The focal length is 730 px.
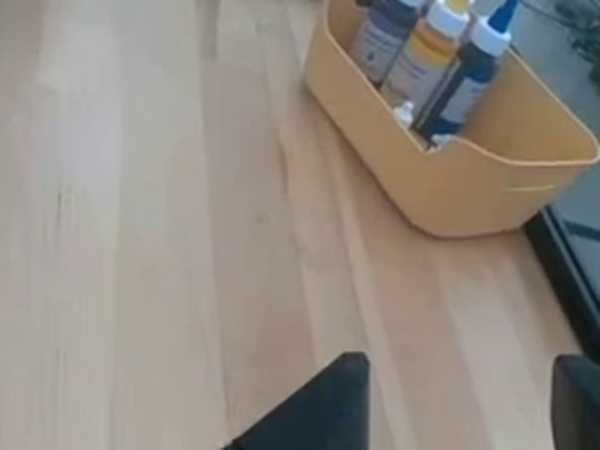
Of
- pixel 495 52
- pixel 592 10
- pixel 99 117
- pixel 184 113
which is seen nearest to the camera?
pixel 99 117

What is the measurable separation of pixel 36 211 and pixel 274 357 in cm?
12.8

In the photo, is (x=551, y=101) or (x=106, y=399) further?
(x=551, y=101)

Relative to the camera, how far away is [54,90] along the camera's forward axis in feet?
1.398

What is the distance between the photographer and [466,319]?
16.68 inches

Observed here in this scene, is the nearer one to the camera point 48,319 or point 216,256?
point 48,319

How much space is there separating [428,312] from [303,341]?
91mm

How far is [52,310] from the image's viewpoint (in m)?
0.317

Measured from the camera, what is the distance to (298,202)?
44.0cm

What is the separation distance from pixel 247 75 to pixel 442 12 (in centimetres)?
14.1

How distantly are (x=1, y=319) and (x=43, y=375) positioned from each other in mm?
31

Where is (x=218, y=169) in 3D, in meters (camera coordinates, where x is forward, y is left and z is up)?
(0.433, 0.045, 0.032)

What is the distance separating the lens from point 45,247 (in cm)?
34.1

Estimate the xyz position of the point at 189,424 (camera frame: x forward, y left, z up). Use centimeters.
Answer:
(30.1, 4.5, -8.2)

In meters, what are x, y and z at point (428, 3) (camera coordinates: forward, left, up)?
(0.509, -0.091, 0.154)

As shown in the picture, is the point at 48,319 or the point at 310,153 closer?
the point at 48,319

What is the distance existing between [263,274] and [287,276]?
1.4 cm

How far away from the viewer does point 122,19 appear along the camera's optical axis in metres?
0.508

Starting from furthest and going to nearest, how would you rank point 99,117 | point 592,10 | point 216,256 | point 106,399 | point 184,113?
point 592,10, point 184,113, point 99,117, point 216,256, point 106,399

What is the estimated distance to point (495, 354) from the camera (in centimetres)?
41.0

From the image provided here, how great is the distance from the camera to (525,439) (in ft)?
1.211

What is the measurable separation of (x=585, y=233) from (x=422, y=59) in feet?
6.973

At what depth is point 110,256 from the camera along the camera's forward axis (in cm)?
35.1
